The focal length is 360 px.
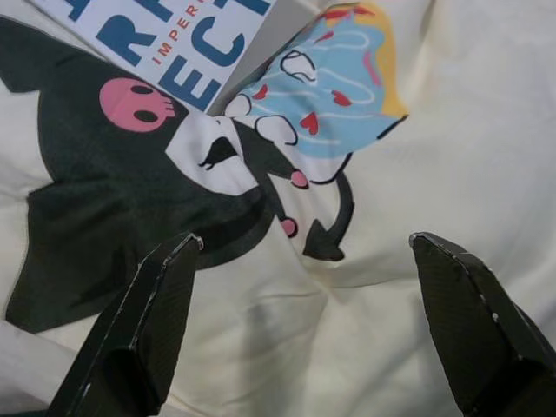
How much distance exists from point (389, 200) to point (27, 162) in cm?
20.0

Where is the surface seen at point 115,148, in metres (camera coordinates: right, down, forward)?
(-0.088, -0.032, 0.185)

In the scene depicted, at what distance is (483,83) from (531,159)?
2.50 inches

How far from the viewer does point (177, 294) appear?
0.088m

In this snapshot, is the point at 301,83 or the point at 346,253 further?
the point at 301,83

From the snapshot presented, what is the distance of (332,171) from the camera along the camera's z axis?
0.692 ft

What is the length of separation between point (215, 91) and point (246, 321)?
14.7cm

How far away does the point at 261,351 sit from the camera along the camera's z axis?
7.73 inches

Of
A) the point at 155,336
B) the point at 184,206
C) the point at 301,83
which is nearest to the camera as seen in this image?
the point at 155,336

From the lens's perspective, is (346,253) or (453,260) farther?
(346,253)

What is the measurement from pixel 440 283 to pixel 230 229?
0.112m

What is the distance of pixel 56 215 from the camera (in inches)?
7.05

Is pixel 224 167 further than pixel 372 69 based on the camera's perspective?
No

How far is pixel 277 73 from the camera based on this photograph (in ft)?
0.784

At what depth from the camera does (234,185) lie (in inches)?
7.28

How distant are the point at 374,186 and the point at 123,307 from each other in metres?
0.167

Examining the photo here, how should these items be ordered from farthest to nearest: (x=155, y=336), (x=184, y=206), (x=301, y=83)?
(x=301, y=83), (x=184, y=206), (x=155, y=336)

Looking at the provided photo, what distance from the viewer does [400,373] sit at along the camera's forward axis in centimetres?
20.1

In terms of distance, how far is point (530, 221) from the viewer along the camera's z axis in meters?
0.201

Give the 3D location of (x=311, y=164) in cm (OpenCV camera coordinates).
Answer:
(1.7, -2.6, 21.0)

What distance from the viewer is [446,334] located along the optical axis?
8.8 centimetres

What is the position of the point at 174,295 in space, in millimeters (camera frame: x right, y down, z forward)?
(-26, 21, 85)

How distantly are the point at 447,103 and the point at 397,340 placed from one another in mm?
155
